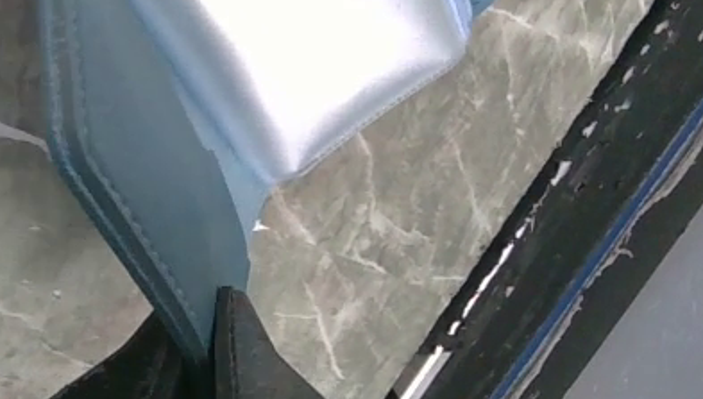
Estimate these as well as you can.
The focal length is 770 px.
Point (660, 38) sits 0.293m from the camera.
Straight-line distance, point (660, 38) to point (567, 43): 0.053m.
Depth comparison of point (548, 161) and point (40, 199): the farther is point (548, 161).
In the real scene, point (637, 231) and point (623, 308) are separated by 0.049m, point to point.
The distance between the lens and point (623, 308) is 0.377m.
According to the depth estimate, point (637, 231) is 0.345m from the camera.
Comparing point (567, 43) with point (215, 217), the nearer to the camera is point (215, 217).
